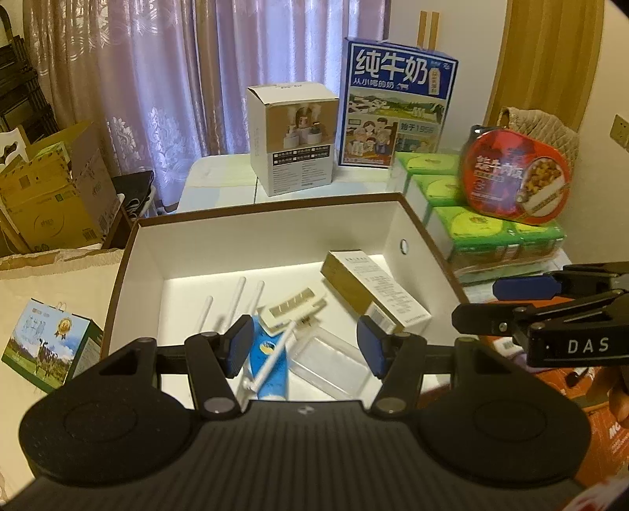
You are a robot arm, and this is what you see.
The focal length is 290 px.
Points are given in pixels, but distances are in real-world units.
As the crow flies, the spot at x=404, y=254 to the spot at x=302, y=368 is 196 millimeters.
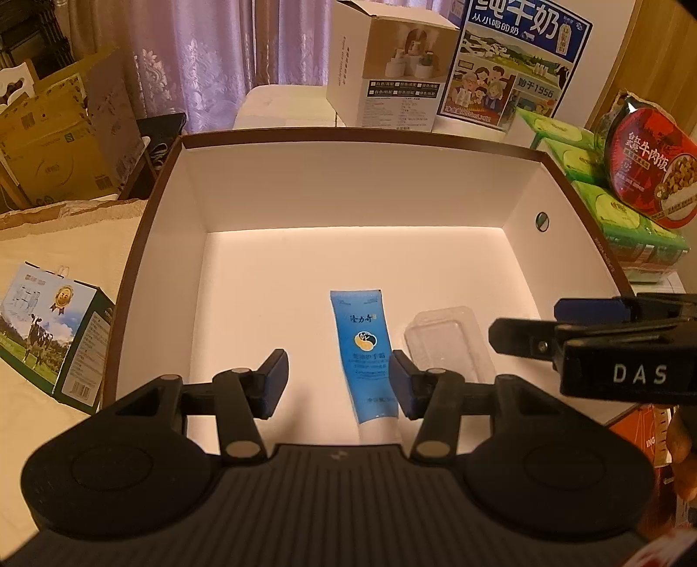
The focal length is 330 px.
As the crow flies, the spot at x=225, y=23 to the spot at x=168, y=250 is 1324 millimeters.
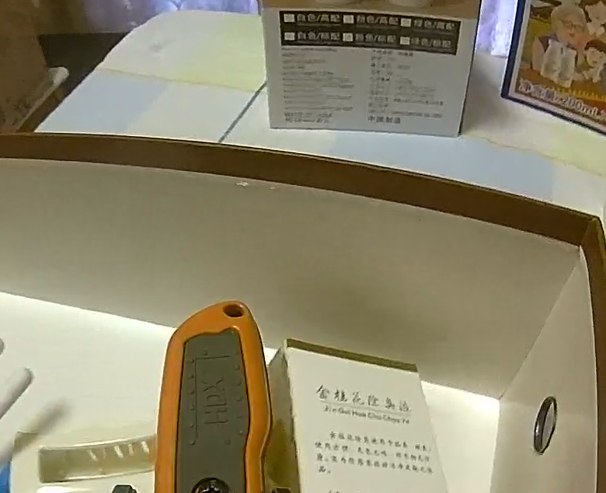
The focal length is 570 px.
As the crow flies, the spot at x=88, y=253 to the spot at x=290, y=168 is 112 millimeters.
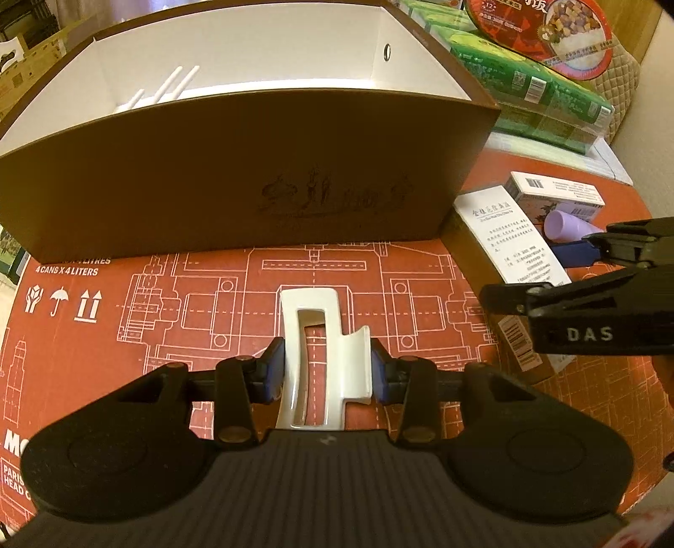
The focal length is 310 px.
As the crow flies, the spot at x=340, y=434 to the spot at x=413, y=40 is 274 millimeters.
